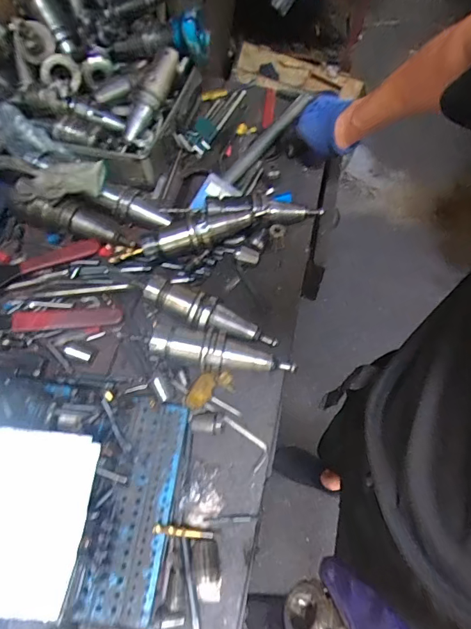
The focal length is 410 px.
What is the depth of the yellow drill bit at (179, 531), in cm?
46.6
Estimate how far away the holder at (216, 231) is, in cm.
64.4
